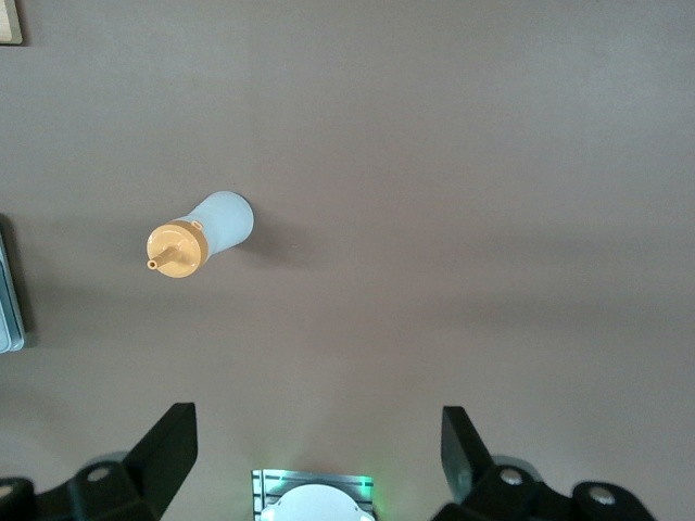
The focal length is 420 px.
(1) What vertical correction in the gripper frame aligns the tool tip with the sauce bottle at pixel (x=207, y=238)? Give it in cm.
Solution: up 5.4 cm
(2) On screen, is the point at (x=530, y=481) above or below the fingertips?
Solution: below
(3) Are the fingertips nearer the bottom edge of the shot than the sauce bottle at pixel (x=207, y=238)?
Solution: yes
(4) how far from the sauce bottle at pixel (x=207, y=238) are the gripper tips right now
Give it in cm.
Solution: 29.6 cm
